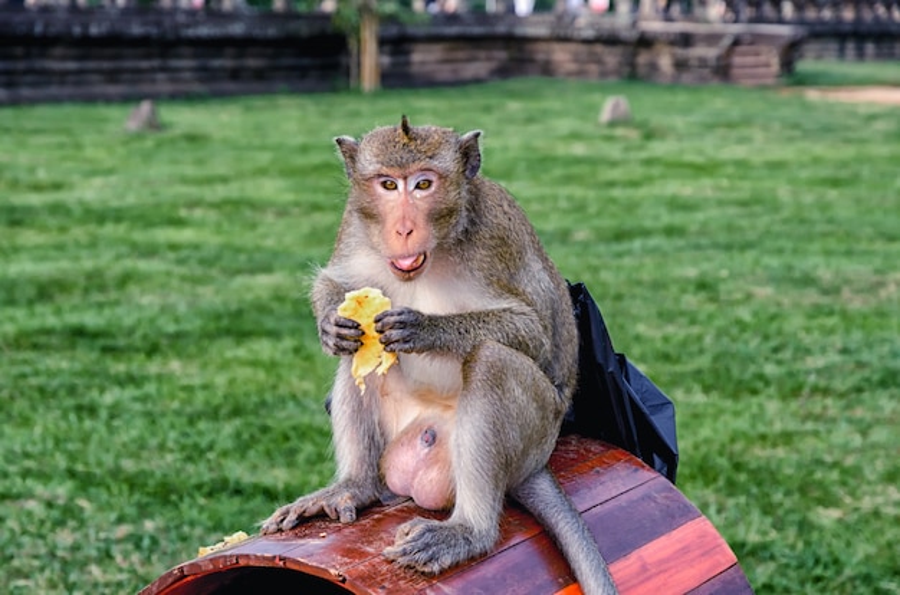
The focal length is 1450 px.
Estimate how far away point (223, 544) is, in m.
3.575
